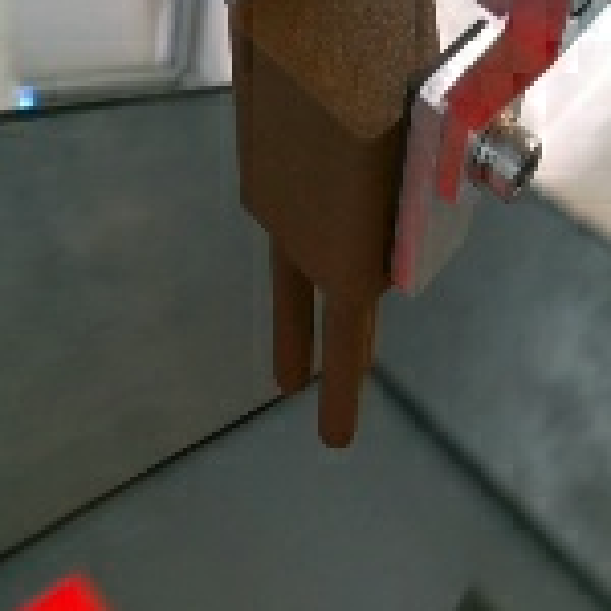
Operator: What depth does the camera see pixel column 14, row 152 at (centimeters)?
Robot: The camera is 43.8 centimeters from pixel column 14, row 152.
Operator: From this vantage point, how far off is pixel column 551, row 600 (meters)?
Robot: Its depth is about 0.499 meters.
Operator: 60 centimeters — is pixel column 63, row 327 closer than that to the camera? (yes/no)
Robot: Yes.
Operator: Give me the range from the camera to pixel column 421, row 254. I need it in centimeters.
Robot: About 11.8 centimeters.
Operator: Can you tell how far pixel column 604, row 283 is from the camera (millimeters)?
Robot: Somewhere near 580 millimeters.
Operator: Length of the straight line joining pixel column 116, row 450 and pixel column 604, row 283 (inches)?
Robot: Around 17.2 inches.
